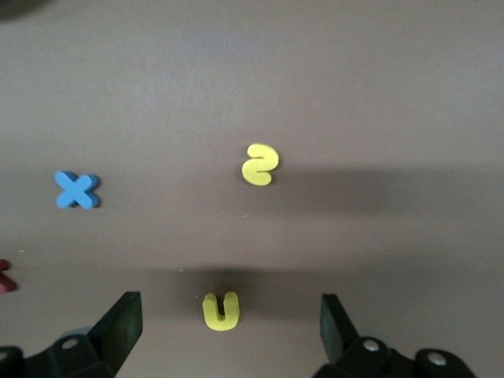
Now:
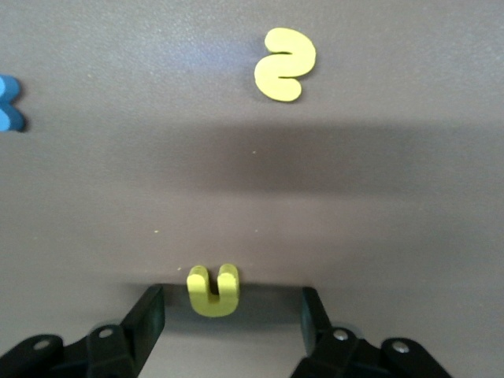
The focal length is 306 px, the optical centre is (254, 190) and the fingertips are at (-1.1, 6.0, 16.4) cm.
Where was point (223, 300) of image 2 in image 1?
[228, 318]
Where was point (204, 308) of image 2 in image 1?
[214, 324]
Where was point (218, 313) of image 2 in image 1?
[224, 328]
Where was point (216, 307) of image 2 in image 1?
[223, 323]
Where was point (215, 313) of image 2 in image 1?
[222, 327]
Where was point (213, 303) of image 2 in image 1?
[220, 320]
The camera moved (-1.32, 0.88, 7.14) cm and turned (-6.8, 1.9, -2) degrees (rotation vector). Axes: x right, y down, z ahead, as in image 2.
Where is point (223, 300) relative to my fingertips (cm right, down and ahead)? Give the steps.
Same point in image 1: (228, 318)
Lens distortion: small
With the camera's turn undone = (228, 318) rotated by (6.8, -1.9, 2) degrees = (215, 276)
Shift in y = 276 - 300 = -24 px
Pixels from centre = 276 - 190 = 86 px
Depth = (focal length * move down - pixels from centre * move ahead) / shift = (306 * 0.88 - 86 * 7.14) / (-24) = (269.28 - 614.04) / (-24) = -344.76 / (-24) = 14.4 cm
Right of the camera = (x - centre x) * depth / focal length = (223 - 254) * 14.4 / 306 = -1.5 cm
Down from the camera = (y - centre y) * depth / focal length = (300 - 190) * 14.4 / 306 = 5.2 cm
From the fingertips = (right, down, depth) - fingertips = (-1.5, 5.2, 14.4) - (-1.1, 6.0, 16.4) = (-0.4, -0.8, -2.0) cm
Between the fingers? yes
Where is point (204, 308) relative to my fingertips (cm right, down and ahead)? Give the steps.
Same point in image 1: (214, 324)
Lens distortion: small
With the camera's turn undone = (214, 324) rotated by (6.8, -1.9, 2) degrees = (202, 282)
Shift in y = 282 - 308 = -26 px
Pixels from centre = 282 - 190 = 92 px
Depth = (focal length * move down - pixels from centre * move ahead) / shift = (306 * 0.88 - 92 * 7.14) / (-26) = (269.28 - 656.88) / (-26) = -387.6 / (-26) = 14.9 cm
Right of the camera = (x - centre x) * depth / focal length = (204 - 254) * 14.9 / 306 = -2.4 cm
Down from the camera = (y - centre y) * depth / focal length = (308 - 190) * 14.9 / 306 = 5.7 cm
From the fingertips = (right, down, depth) - fingertips = (-2.4, 5.7, 14.9) - (-1.1, 6.0, 16.4) = (-1.3, -0.3, -1.5) cm
Between the fingers? yes
